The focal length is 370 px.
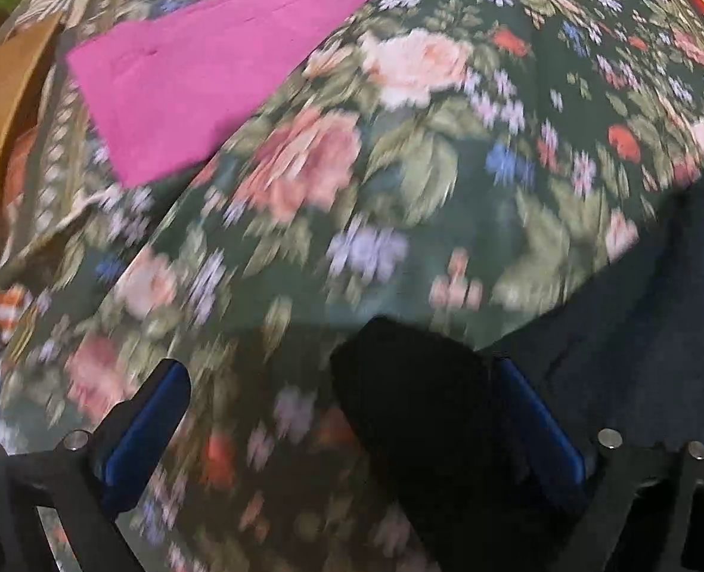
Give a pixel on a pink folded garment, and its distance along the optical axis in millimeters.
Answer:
(197,71), 211 millimeters

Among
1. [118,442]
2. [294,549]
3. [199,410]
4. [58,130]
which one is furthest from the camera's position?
[58,130]

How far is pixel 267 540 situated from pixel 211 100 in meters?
0.24

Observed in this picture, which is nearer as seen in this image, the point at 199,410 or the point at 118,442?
the point at 118,442

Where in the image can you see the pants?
(697, 328)

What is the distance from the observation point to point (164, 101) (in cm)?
20.6

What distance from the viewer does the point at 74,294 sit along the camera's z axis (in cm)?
17.4

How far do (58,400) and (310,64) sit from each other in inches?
9.83

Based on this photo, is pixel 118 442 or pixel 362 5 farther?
pixel 362 5

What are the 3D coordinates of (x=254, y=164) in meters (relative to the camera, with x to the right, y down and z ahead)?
(-0.047, -0.058, 0.167)

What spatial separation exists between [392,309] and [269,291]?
4.8cm

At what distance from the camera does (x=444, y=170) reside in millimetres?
135

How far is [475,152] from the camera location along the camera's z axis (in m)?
0.14

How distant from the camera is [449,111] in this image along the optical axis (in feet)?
0.47

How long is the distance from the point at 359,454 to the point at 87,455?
0.260 ft

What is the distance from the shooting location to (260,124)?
183mm

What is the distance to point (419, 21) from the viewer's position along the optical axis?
0.16 meters

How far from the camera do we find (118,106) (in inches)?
7.97

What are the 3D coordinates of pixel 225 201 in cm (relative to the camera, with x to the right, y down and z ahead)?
(-6.4, -4.2, 17.5)
